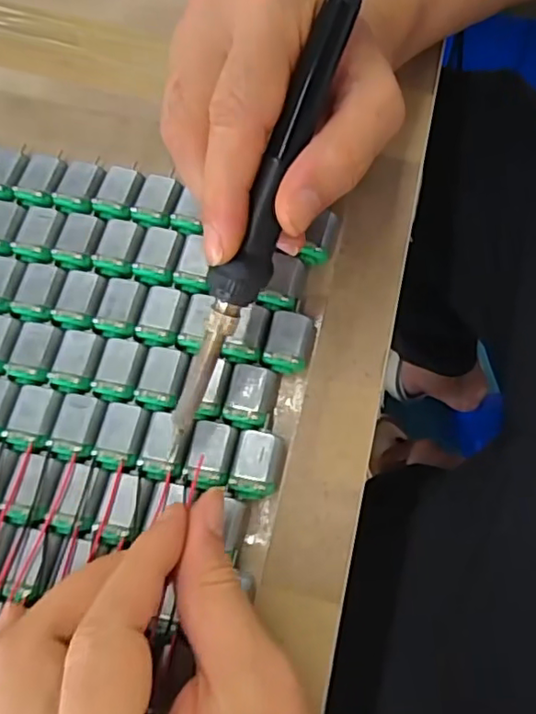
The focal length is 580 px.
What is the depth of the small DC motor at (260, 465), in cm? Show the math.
Edges: (266, 431), (249, 499)
Actual span ≈ 3.0 cm
Span in the image = √((266 - 249)² + (499 - 431)²) = 70 px
Depth = focal length × actual span / span in the image = 580 × 3.0 / 70 = 24.9 cm
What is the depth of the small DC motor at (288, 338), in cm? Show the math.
Edges: (297, 312), (281, 373)
Actual span ≈ 2.9 cm
Span in the image = √((297 - 281)² + (373 - 312)²) = 63 px
Depth = focal length × actual span / span in the image = 580 × 2.9 / 63 = 26.7 cm
